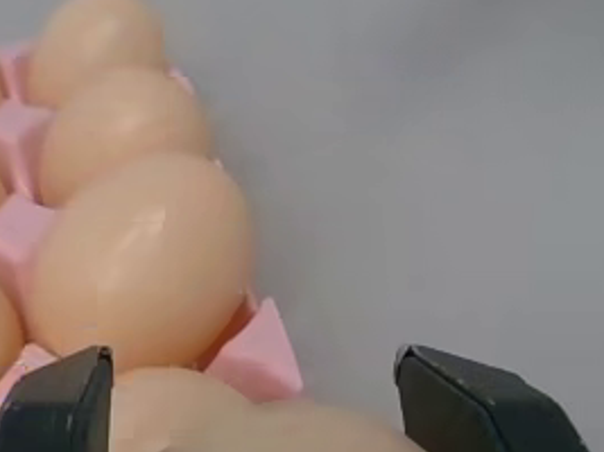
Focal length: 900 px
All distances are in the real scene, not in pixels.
The vector from the spot at pixel column 437, row 12 to the spot at pixel column 216, row 227 has a length of 6.1 inches.
For the spot at pixel column 437, row 12 versus the spot at pixel column 145, row 254, the deeper object is the spot at pixel column 437, row 12.
Between the spot at pixel column 39, row 179 and the spot at pixel column 394, row 116, the one that comes first in depth is the spot at pixel column 39, row 179.
The spot at pixel column 23, row 301 has a depth from the camera of 6.8 inches.
From the viewpoint of this photo, the spot at pixel column 159, row 310 is 6.1 inches away.
The distance from the camera to the spot at pixel column 216, row 227 is 6.6 inches.
